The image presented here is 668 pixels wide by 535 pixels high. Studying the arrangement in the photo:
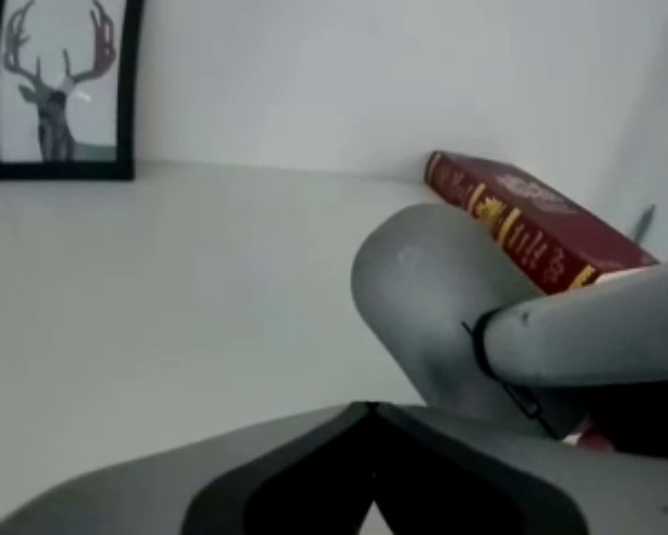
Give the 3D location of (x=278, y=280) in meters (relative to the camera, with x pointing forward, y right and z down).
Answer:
(0.231, -0.038, 0.009)

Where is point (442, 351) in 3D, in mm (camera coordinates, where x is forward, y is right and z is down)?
(110, 37, 30)

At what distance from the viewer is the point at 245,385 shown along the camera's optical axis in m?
0.164

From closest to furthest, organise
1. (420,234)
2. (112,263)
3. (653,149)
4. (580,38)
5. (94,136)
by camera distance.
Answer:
(420,234) < (112,263) < (94,136) < (580,38) < (653,149)

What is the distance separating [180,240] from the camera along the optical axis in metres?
0.242

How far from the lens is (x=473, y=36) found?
0.338m

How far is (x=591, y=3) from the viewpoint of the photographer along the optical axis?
33.1 cm

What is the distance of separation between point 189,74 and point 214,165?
9.9 cm

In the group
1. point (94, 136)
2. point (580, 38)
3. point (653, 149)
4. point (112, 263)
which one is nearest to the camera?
point (112, 263)

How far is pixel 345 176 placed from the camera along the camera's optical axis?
1.315ft

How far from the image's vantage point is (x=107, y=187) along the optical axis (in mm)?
276

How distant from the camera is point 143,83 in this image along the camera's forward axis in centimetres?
28.1

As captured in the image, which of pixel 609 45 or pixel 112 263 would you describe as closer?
pixel 112 263

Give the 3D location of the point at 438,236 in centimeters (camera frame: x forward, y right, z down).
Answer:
(11.6, 3.7, -1.1)

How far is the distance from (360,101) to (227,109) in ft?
0.491

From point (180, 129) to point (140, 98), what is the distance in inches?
2.01

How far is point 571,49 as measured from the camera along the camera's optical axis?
0.375 metres

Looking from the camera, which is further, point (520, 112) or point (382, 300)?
point (520, 112)

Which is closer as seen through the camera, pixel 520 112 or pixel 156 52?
pixel 156 52

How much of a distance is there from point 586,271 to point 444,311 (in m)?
0.210

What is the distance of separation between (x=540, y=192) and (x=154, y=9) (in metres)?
0.475

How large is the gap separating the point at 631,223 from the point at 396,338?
99.9 centimetres

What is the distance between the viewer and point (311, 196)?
340mm
